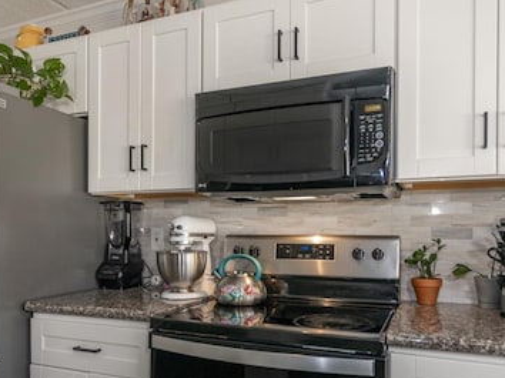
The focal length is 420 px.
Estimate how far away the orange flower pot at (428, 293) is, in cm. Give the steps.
Opposite edges: (410, 282), (442, 282)
Real size ~ 12.9 cm
Size in the image = 442 - 410 = 32 px
Distance = focal length * real size / size in the image = 420 * 12.9 / 32 = 169.3 cm
